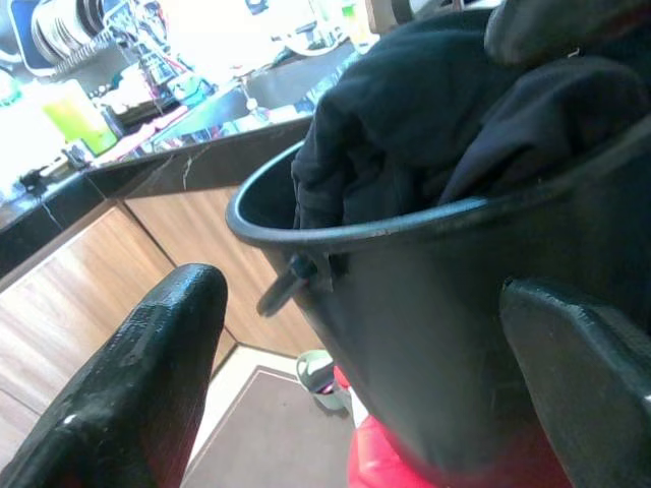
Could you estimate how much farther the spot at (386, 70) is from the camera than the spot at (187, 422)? 4.6 inches.
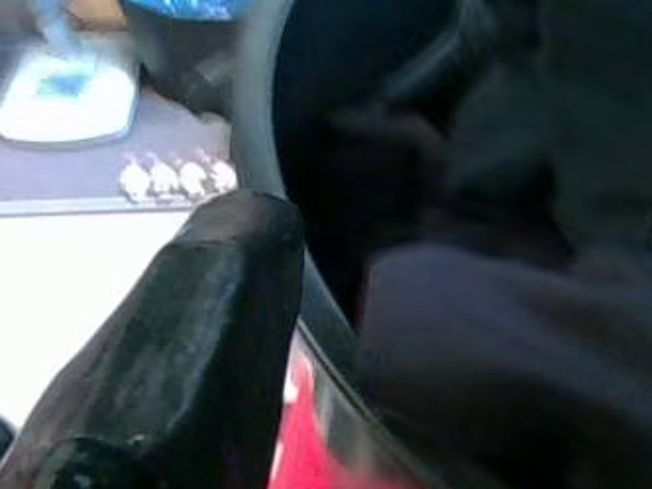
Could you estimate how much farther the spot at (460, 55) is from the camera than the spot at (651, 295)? 5.1 inches.
